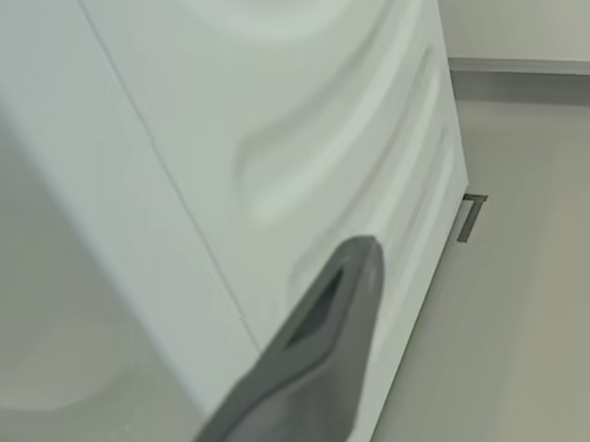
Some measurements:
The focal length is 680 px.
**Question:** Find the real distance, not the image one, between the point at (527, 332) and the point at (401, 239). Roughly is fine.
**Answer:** 16 centimeters

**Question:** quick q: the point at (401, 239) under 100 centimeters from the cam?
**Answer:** Yes

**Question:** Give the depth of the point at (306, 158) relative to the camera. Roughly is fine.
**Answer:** 46 centimeters

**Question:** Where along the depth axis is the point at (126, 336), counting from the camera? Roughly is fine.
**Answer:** 36 centimeters

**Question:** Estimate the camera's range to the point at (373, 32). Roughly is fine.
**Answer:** 55 centimeters

